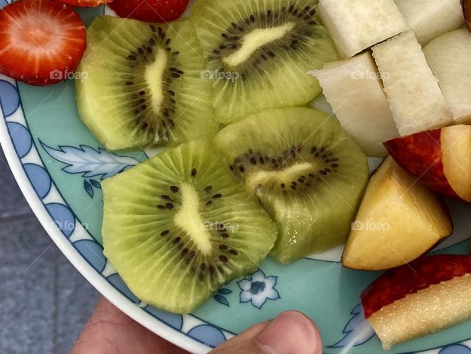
The true width of the kiwi slice at pixel [183, 227] is 4.7 cm.
A gripper closing on the white pear chunk at pixel [411, 85] needs an opening of about 1.5 cm.
The 3D distance between the kiwi slice at pixel [183, 227] and the white pear chunk at pixel [411, 85] comes to 7.3 cm.
The longest visible dimension of the white pear chunk at pixel [411, 85] is 2.7 cm.
